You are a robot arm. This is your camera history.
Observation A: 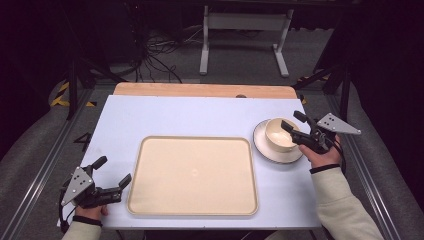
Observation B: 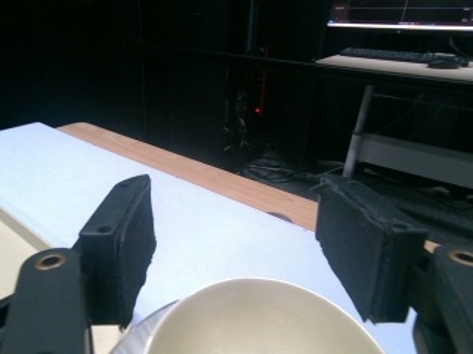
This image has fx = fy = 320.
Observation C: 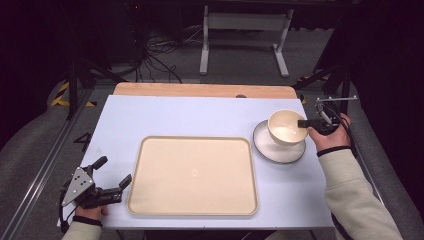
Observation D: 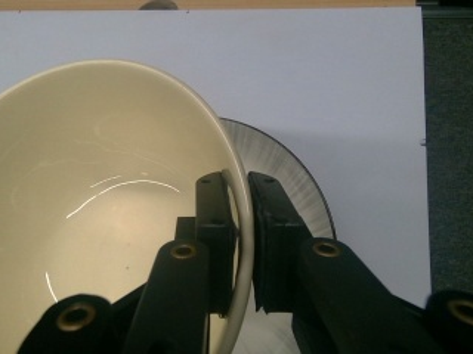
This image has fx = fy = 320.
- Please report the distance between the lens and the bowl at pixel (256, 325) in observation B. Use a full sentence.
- The camera sees the bowl at pixel (256, 325) in observation B at a depth of 20.2 cm.
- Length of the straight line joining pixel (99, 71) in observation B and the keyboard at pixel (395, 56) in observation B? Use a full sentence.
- Pixel (99, 71) in observation B and the keyboard at pixel (395, 56) in observation B sit about 117.2 cm from each other.
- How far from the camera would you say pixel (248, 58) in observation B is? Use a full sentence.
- The distance from the camera to pixel (248, 58) in observation B is 116.5 cm.
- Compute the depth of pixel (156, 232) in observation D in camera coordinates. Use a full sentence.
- In camera coordinates, pixel (156, 232) in observation D has a depth of 14.5 cm.
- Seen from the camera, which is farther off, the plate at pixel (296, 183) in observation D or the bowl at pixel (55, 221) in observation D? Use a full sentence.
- Measured from the camera, the farther of the plate at pixel (296, 183) in observation D and the bowl at pixel (55, 221) in observation D is the plate.
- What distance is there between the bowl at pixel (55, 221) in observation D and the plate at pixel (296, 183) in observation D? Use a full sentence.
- The 3D distance between the bowl at pixel (55, 221) in observation D and the plate at pixel (296, 183) in observation D comes to 13.8 cm.
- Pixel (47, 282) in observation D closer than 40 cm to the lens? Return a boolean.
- True
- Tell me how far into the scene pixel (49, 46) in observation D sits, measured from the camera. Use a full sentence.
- Seen from the camera, pixel (49, 46) in observation D lies at a depth of 30.8 cm.
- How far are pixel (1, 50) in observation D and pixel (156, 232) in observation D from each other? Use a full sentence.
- A string stretched from pixel (1, 50) in observation D to pixel (156, 232) in observation D would measure 31.7 cm.
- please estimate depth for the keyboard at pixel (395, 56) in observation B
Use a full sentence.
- The distance between the lens and the keyboard at pixel (395, 56) in observation B is 126.6 cm.
